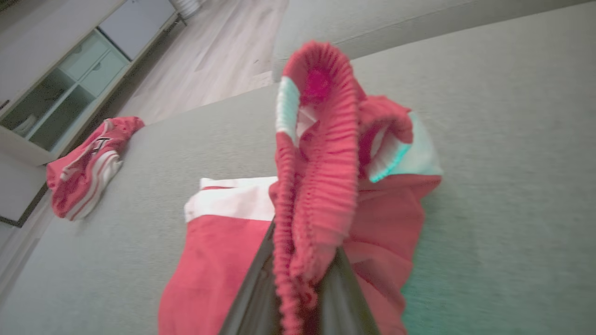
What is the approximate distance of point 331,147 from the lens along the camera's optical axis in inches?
2.97

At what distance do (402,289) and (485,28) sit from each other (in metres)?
0.288

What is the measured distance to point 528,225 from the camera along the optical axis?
0.126m

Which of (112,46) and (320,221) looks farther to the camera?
(112,46)

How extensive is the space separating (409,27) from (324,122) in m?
0.402

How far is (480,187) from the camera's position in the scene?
5.75 inches

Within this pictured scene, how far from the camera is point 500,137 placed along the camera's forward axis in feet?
0.518

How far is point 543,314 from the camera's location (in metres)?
0.107

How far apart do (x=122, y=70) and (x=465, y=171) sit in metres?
2.492

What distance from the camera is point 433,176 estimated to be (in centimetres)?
13.6

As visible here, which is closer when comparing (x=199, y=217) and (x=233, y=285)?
(x=233, y=285)

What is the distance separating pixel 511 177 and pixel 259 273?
16.9cm

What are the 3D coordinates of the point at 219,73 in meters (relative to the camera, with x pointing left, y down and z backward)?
(0.490, -0.705, -1.412)

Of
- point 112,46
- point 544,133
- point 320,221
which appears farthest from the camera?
point 112,46

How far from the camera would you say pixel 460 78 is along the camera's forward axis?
0.658 ft

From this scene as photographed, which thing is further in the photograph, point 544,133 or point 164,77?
point 164,77

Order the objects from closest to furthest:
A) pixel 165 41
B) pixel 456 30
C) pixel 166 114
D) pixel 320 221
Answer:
pixel 320 221 → pixel 456 30 → pixel 166 114 → pixel 165 41

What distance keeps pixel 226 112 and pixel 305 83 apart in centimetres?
30.0

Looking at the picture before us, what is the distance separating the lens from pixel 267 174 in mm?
226

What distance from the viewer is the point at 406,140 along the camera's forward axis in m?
0.092

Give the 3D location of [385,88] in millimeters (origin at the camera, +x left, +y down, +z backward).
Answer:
(-88, -100, -230)

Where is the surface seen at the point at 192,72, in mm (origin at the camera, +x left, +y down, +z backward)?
(754, -811, -1613)

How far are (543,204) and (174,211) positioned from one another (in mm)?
313
